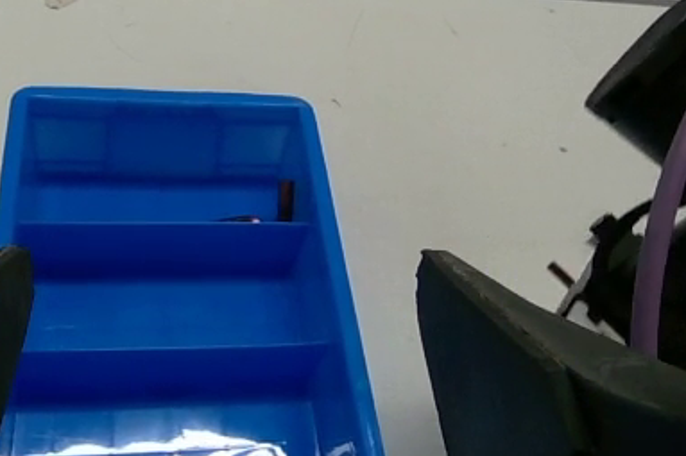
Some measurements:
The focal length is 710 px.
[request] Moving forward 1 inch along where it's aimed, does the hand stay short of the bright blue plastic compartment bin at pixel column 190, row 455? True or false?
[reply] True.
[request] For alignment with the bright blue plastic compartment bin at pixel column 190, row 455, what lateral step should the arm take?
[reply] The side offset from the fingertips to the bright blue plastic compartment bin at pixel column 190, row 455 works out to 2.7 centimetres to the left.
